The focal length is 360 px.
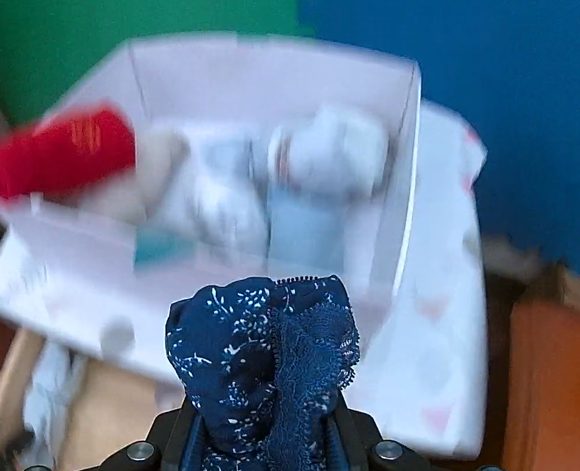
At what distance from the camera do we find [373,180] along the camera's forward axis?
11.53 inches

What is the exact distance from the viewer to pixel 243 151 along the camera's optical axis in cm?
27.2

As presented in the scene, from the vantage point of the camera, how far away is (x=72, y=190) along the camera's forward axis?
8.44 inches

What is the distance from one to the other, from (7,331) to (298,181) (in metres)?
0.861

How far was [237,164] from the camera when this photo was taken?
266mm

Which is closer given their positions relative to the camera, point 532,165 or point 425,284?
point 425,284

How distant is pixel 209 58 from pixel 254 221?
0.589 feet

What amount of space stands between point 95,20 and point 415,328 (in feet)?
1.857

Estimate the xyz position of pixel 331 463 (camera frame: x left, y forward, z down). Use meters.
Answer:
(-0.010, 0.069, 0.050)

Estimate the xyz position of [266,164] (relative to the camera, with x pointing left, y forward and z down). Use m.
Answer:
(0.017, 0.269, -0.054)

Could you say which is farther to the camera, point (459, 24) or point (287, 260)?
point (459, 24)

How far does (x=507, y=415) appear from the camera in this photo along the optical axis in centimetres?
20.4

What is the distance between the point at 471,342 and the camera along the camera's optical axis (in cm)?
24.7

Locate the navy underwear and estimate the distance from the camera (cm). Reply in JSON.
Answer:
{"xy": [263, 391], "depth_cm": 7.9}

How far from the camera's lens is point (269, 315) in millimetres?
83

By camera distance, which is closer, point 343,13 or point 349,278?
point 349,278

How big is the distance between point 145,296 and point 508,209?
1.732 feet

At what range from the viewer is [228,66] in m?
0.311
